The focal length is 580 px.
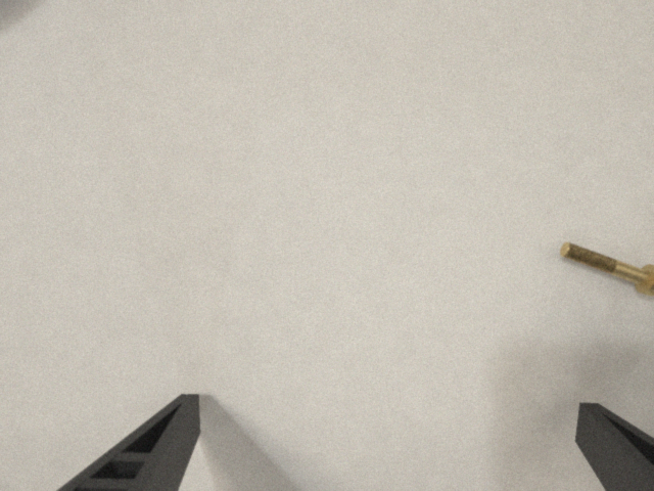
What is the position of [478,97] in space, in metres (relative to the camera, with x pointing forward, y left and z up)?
(0.102, -0.027, 0.026)

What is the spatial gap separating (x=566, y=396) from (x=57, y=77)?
11.4cm

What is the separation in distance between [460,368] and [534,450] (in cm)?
2.5

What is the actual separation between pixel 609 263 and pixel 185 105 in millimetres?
82

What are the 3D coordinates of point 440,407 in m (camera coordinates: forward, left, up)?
(0.119, -0.023, -0.033)

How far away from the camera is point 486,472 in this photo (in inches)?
4.84

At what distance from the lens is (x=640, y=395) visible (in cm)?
11.8

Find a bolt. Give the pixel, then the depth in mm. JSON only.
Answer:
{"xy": [612, 267], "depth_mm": 106}

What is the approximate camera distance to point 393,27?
0.325ft

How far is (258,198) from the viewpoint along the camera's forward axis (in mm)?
107

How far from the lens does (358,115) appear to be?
0.103m

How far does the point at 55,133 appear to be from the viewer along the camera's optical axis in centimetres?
10.4

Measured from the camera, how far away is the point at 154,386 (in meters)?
0.118

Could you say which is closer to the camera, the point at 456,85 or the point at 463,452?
the point at 456,85

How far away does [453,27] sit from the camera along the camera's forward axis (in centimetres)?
9.9

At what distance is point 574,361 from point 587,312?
11 millimetres
